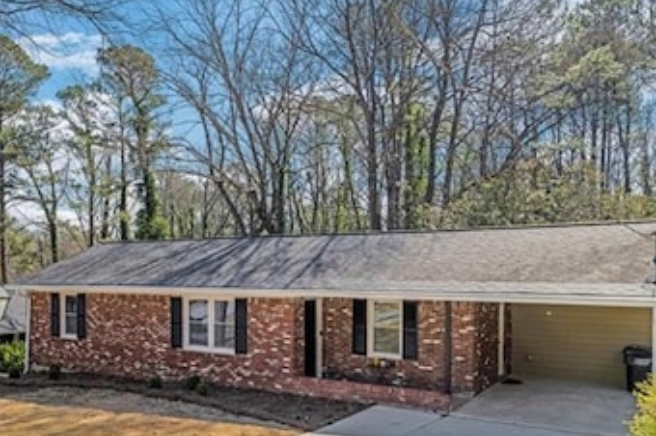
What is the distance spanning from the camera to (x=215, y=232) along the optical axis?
3188 cm

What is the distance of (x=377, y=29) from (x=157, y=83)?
887 cm

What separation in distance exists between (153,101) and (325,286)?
17.7 m

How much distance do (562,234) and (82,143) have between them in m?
21.0

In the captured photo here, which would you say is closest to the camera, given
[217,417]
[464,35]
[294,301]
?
[217,417]

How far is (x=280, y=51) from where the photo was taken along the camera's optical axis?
85.5ft

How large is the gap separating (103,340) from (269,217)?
39.5 feet

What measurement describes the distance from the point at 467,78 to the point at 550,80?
8.92 feet

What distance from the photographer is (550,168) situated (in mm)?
24790

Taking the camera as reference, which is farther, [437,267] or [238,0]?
[238,0]

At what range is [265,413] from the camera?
11695mm

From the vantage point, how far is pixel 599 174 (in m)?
23.1

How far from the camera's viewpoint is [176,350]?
585 inches

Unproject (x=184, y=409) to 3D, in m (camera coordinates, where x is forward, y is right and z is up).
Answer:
(12.05, -2.69, -3.60)

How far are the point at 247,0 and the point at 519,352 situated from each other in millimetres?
17021

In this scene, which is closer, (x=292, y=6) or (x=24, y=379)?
(x=24, y=379)

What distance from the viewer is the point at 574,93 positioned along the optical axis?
2545 cm

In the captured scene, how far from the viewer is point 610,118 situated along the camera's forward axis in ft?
91.0

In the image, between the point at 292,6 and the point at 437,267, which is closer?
the point at 437,267

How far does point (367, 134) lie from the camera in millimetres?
26069

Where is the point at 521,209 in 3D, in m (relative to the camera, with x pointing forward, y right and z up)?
(22.77, 6.03, 0.19)

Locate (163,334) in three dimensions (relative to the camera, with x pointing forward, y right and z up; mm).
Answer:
(15038, -3840, -2709)

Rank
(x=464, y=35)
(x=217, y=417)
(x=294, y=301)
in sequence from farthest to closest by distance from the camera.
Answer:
1. (x=464, y=35)
2. (x=294, y=301)
3. (x=217, y=417)
